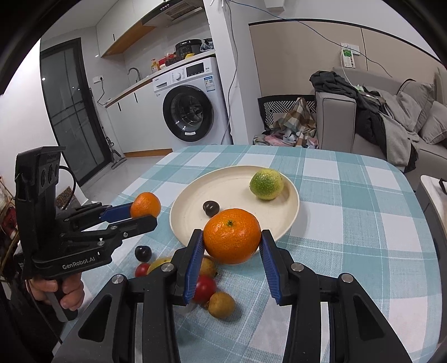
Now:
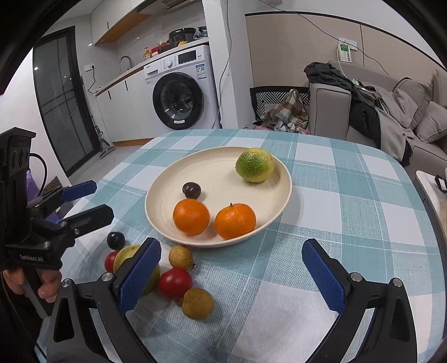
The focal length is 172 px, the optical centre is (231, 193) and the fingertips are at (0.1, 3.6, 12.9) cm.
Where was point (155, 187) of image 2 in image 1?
[178, 204]
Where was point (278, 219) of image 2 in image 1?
[288, 233]
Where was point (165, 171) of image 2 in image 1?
[185, 190]
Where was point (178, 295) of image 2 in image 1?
[205, 299]
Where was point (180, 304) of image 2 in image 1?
[207, 306]
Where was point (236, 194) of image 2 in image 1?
[251, 210]
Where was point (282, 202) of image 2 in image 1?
[291, 217]
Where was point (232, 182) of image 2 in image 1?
[247, 199]
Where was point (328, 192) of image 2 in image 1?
[332, 206]
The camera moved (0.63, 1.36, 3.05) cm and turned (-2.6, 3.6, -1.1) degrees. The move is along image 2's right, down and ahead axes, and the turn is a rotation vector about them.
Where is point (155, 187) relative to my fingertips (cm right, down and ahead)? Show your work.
In image 1: (178, 204)
Lens distortion: too large to triangulate
Depth by eye ≈ 23.5 cm
Right of the camera ≈ -11.1 cm
Down from the camera ≈ -0.9 cm
From the fingertips = (right, down, depth) - fingertips = (-11.1, -0.9, 23.5) - (0.1, 3.6, 12.9) = (-11.2, -4.5, 10.6) cm
Between the fingers? no
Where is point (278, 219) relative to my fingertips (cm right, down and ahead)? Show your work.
In image 1: (288, 233)
Lens distortion: small
With the camera's turn undone = (288, 233) rotated by (2.6, -3.6, 1.1) degrees = (275, 225)
Shift in y = 225 - 219 = 6 px, too small to triangulate
Depth by eye ≈ 19.1 cm
Right of the camera ≈ 5.4 cm
Down from the camera ≈ 3.0 cm
From the fingertips = (right, down, depth) - fingertips = (5.4, 3.0, 19.1) - (0.1, 3.6, 12.9) = (5.3, -0.6, 6.2) cm
Between the fingers? no
